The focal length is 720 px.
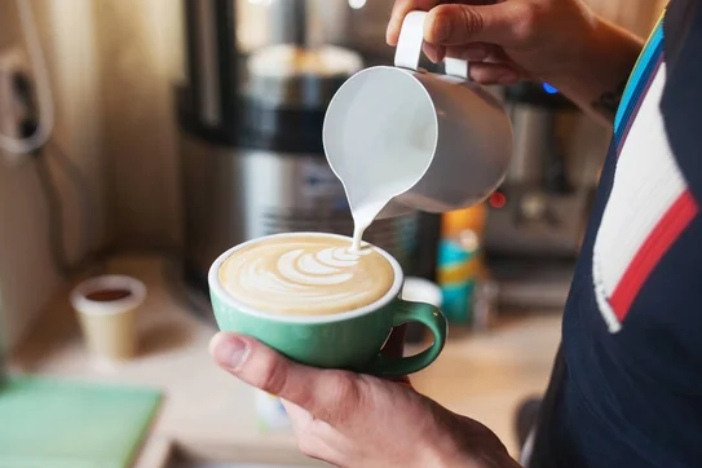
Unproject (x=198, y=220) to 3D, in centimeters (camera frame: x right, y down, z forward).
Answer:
(-22, -2, 107)

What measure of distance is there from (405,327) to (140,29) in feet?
2.84

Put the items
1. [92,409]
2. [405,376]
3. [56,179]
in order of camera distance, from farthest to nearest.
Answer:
[56,179]
[92,409]
[405,376]

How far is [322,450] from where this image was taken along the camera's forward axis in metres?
0.51

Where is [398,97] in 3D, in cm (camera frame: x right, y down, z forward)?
(4, -12, 61)

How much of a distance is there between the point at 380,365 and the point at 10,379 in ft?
2.13

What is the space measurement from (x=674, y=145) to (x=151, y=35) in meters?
1.01

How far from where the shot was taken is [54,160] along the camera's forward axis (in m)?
1.13

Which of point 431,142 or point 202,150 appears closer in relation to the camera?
point 431,142

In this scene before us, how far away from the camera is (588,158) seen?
41.1 inches

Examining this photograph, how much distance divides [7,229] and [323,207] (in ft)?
1.39

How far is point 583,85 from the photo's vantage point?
646 millimetres

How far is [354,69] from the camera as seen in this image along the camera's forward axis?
103 centimetres

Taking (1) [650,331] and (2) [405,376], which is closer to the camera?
(1) [650,331]

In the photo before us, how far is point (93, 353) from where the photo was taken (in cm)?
101

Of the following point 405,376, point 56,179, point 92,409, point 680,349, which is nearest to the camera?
point 680,349

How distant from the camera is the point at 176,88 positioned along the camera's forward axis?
1.08 metres

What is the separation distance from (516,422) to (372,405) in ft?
1.63

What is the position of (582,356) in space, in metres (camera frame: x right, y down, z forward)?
(0.15, 0.08, 0.48)

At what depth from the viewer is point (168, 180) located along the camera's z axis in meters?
1.31

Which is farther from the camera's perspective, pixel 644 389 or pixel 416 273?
pixel 416 273

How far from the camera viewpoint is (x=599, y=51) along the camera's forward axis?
0.63 metres

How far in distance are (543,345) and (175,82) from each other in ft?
2.25
